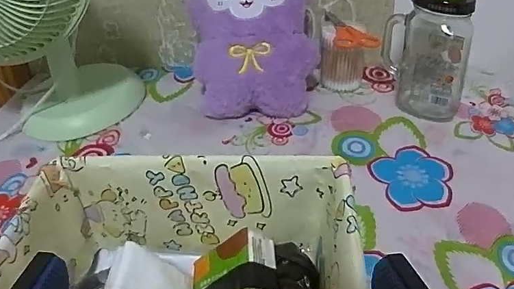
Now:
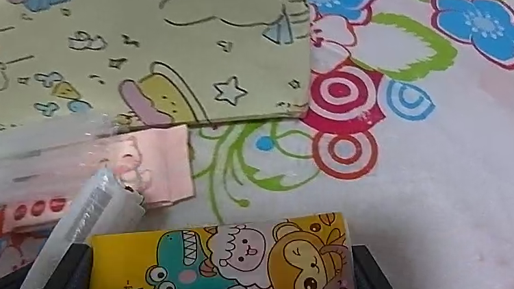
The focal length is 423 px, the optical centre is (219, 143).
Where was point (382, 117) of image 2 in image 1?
out of view
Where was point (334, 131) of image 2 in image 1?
out of view
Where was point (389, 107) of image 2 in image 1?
out of view
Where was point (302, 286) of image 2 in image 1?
out of view
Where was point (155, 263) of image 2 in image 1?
out of view
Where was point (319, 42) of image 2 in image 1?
out of view
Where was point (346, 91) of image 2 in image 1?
out of view
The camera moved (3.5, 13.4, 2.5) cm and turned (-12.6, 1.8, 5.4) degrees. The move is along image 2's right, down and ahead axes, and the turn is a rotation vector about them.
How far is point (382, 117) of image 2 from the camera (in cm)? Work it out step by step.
Same point in image 1: out of view, so can't triangulate
Depth by eye ≈ 19.0 cm
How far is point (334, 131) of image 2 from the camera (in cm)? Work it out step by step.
Same point in image 1: out of view, so can't triangulate
Depth by eye ≈ 18.9 cm
